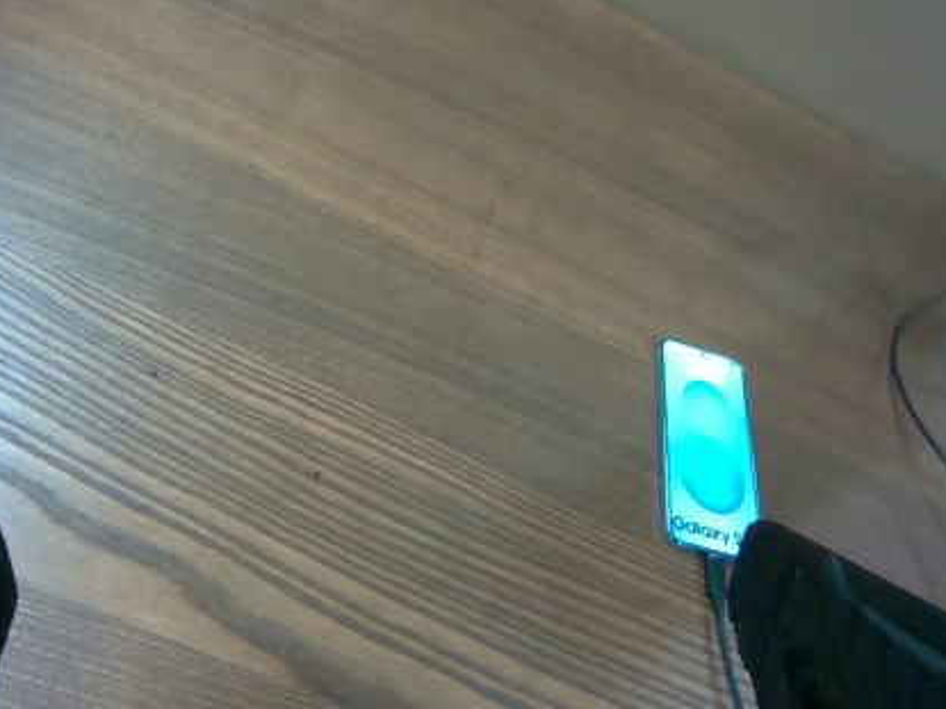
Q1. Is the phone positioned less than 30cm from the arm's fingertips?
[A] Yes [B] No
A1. [B]

